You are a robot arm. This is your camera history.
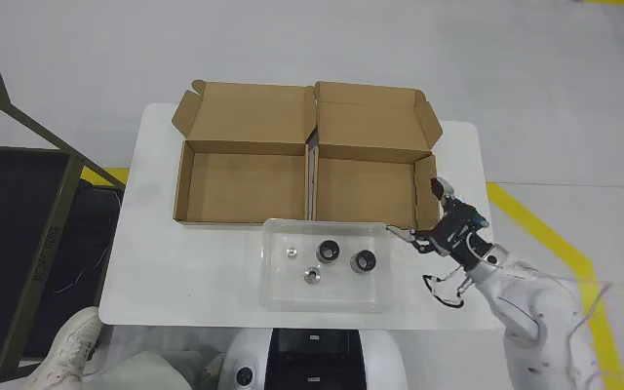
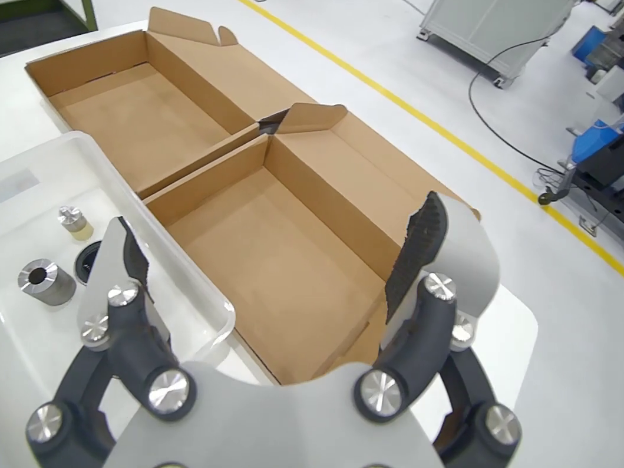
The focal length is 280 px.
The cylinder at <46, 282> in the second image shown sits two hundred eighty-four millimetres from the camera.
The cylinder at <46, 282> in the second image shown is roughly fifty-eight millimetres across.
